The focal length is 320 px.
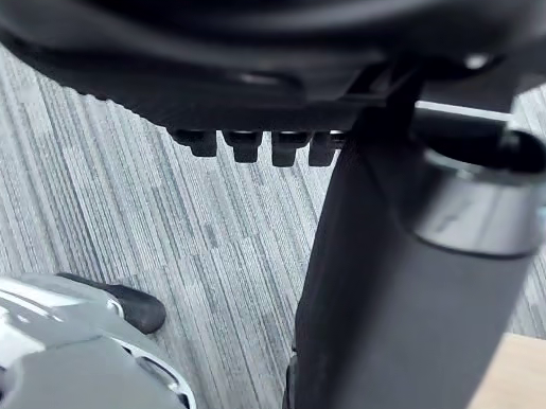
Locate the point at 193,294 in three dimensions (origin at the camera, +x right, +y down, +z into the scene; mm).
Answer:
(-145, 163, 574)

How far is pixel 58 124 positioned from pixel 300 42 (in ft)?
2.073

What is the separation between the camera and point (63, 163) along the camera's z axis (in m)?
0.537

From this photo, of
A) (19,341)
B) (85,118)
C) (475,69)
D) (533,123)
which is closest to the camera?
(475,69)

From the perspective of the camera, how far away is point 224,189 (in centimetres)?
61.3

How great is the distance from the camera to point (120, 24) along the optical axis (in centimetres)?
4.4

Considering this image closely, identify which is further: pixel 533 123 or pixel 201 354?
pixel 533 123

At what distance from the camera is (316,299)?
0.212ft

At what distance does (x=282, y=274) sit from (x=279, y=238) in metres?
0.071

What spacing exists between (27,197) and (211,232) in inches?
11.96

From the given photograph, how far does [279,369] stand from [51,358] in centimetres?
53.4

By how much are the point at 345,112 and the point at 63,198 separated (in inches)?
23.42

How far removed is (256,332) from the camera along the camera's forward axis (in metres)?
0.598

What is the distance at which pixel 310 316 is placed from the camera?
6.7 cm

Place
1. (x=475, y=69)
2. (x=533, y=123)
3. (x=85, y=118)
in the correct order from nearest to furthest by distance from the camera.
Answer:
(x=475, y=69) → (x=85, y=118) → (x=533, y=123)

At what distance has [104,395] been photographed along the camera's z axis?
0.130m

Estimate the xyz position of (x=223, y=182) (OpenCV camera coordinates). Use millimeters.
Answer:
(-97, -42, 614)

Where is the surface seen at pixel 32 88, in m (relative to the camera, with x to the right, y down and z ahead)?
(-0.411, -0.198, 0.537)

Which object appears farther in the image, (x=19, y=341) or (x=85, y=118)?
(x=85, y=118)

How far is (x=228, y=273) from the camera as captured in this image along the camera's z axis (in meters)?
0.596

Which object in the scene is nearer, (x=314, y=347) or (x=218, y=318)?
(x=314, y=347)

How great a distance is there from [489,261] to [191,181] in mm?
586

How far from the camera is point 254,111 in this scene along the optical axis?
70mm
